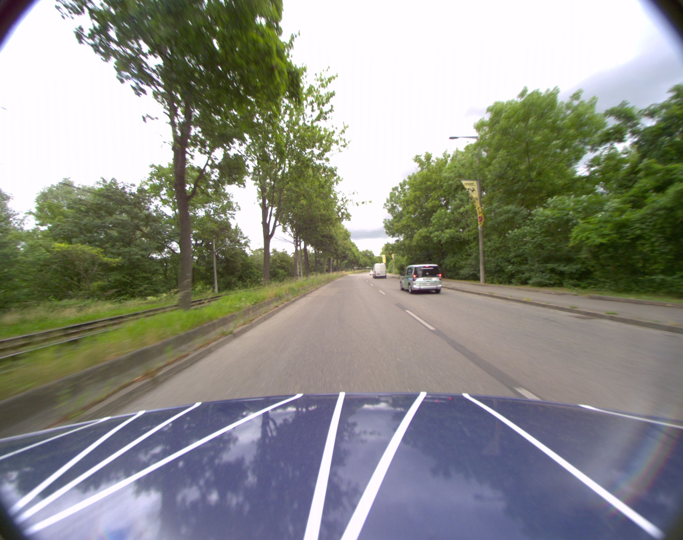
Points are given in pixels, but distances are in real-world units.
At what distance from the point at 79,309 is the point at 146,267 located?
21.8 feet

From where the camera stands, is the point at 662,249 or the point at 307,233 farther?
the point at 307,233

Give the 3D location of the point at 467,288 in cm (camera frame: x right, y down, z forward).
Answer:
(803, 104, 1548)

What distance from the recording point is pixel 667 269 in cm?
824

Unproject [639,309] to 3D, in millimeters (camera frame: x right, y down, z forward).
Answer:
(8928, 1105, 7210)

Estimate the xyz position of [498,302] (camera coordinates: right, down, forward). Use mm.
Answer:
(6803, 1315, 10468)

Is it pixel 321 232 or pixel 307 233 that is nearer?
pixel 321 232

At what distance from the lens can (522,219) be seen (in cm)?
1394

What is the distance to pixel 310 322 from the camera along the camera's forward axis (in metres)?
7.90

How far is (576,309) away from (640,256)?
431cm

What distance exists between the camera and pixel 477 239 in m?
19.3

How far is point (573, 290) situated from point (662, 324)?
20.6 feet

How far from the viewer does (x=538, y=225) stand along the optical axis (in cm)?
1402

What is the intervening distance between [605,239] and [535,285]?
5064 mm

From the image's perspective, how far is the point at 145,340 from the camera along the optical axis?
4.48 m

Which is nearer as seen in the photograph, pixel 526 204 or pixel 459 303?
pixel 459 303

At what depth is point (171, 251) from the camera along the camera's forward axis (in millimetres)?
26909

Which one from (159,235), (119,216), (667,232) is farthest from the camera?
(159,235)

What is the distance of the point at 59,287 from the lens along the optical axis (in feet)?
59.4

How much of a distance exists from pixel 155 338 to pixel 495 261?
18975 mm

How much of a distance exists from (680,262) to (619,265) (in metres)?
2.05

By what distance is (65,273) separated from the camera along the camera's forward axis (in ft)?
61.0

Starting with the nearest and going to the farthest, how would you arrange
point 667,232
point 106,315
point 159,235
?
1. point 667,232
2. point 106,315
3. point 159,235
